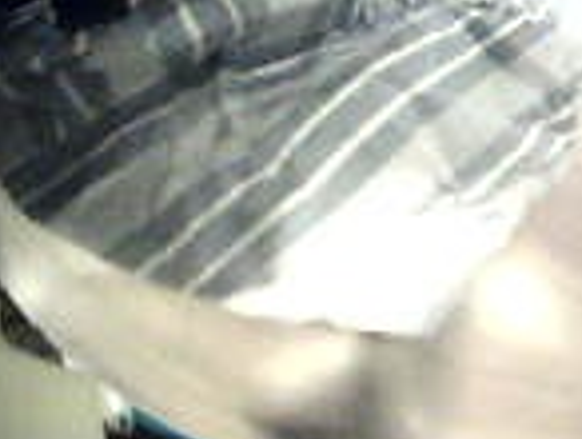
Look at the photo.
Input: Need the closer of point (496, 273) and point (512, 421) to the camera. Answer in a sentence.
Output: The closer one is point (496, 273).
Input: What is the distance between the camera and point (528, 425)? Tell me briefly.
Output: Maybe 0.243m.
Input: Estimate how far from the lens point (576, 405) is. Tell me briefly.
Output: Maybe 0.227m.
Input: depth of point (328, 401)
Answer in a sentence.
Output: It's about 0.267m away.
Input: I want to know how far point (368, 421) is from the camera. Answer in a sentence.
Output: It's 0.267m away.
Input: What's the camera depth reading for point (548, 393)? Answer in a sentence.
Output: Point (548, 393) sits about 0.229m away.
